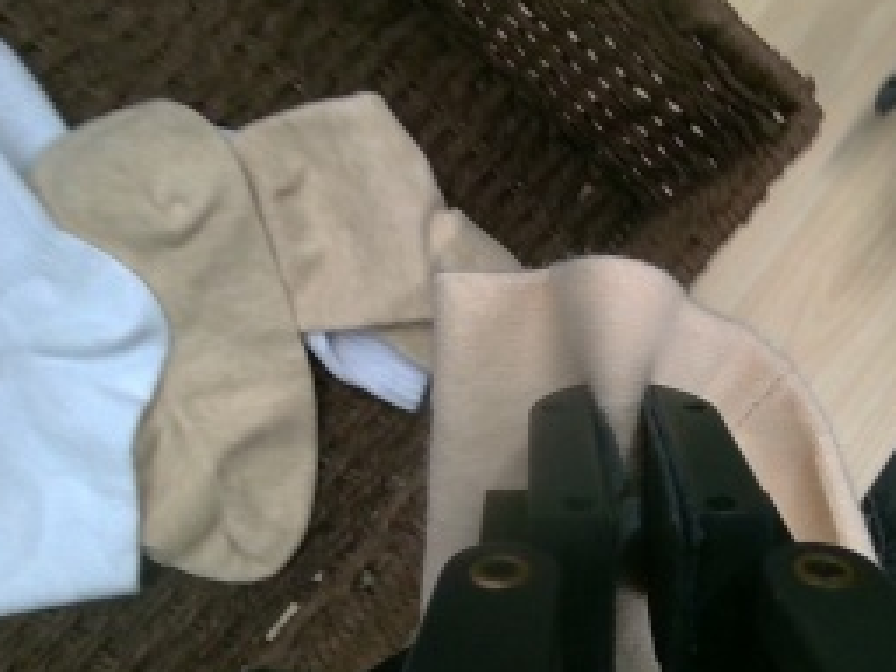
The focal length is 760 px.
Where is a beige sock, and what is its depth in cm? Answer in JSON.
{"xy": [141, 183], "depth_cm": 24.4}
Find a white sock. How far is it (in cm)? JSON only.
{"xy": [5, 323], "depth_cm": 24.5}
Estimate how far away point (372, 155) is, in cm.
26.7
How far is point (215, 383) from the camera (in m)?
0.265
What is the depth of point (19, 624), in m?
0.251
